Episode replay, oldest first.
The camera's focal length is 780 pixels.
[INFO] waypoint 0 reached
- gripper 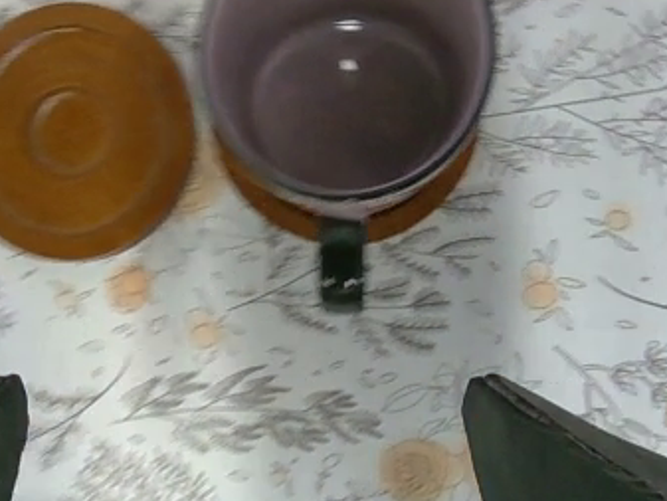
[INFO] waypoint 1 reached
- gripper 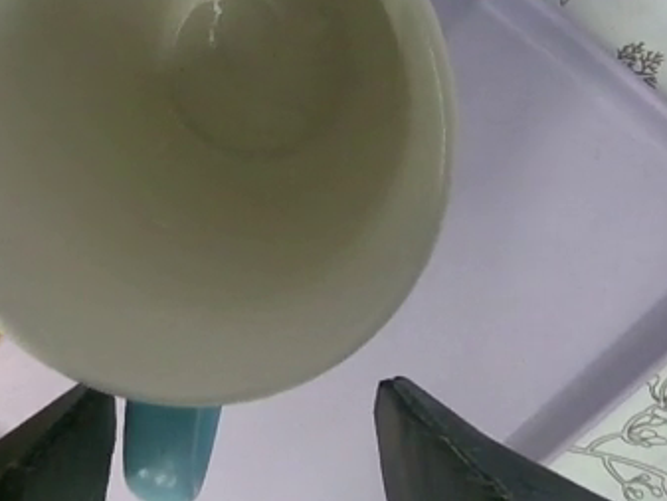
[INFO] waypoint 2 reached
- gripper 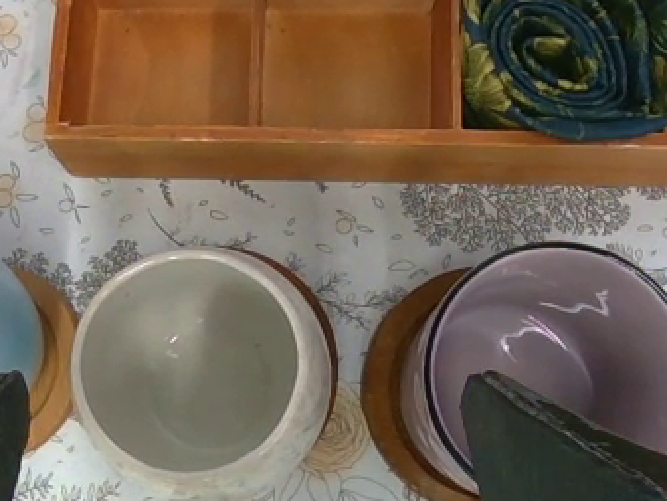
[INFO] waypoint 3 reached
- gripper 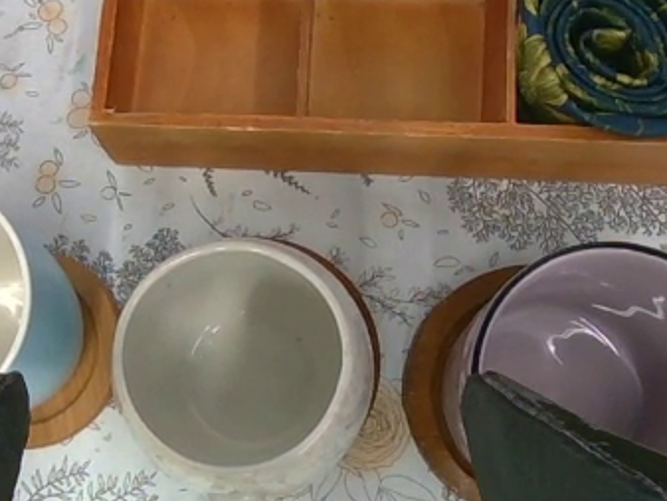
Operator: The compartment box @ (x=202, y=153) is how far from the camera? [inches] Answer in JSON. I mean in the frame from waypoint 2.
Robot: {"value_in": 13.1}
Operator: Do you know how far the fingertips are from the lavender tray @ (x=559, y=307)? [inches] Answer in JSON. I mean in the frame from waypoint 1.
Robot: {"value_in": 4.3}
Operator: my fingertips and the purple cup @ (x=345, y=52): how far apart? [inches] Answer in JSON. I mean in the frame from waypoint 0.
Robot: {"value_in": 7.9}
